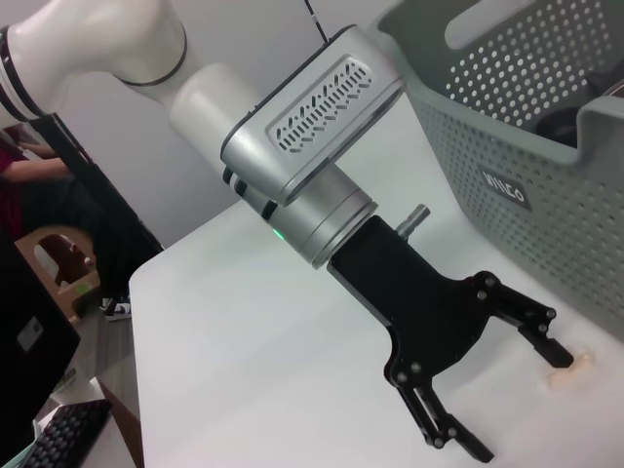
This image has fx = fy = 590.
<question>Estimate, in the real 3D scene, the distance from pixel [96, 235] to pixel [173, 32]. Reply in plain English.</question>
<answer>Pixel [96, 235] and pixel [173, 32] are 2221 mm apart.</answer>
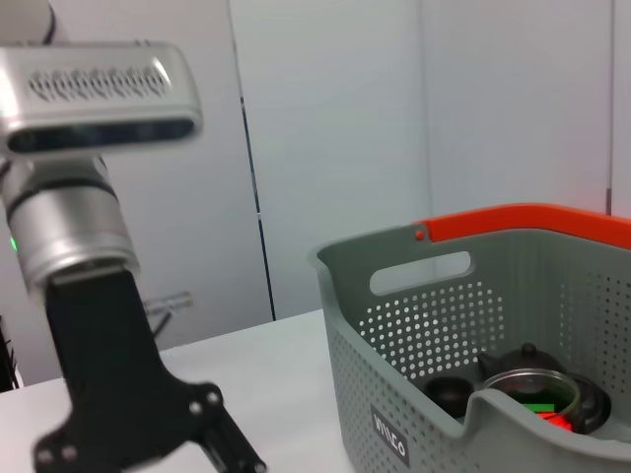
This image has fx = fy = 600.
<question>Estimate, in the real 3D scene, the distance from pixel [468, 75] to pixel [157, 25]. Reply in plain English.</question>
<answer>Pixel [468, 75] and pixel [157, 25] are 426 mm apart.</answer>
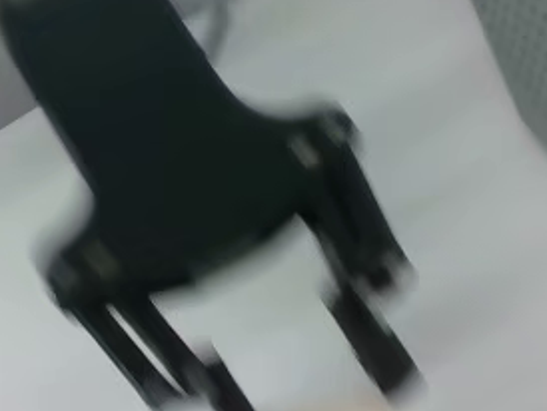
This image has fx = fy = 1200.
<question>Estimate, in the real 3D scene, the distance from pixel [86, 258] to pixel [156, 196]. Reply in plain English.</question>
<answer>Pixel [86, 258] and pixel [156, 196] are 27 mm apart.</answer>
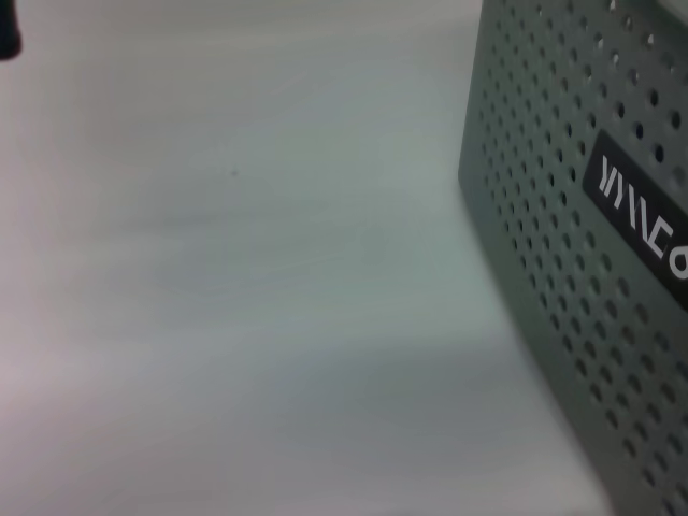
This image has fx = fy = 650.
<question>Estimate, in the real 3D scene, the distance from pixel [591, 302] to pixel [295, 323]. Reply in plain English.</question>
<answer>Pixel [591, 302] and pixel [295, 323] are 128 mm apart.</answer>
